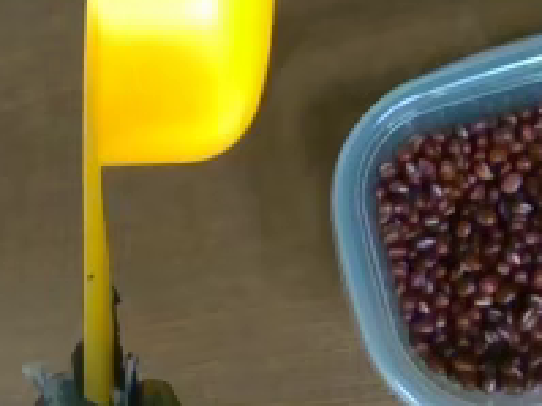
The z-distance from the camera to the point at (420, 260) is 0.32 m.
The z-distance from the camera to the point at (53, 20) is 0.40 m.
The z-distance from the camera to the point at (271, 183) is 0.38 m.
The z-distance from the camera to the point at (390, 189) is 0.32 m.
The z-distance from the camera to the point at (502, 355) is 0.31 m.
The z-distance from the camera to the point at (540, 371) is 0.31 m.
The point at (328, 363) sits 0.37 m from the camera.
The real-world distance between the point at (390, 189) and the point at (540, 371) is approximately 0.07 m.
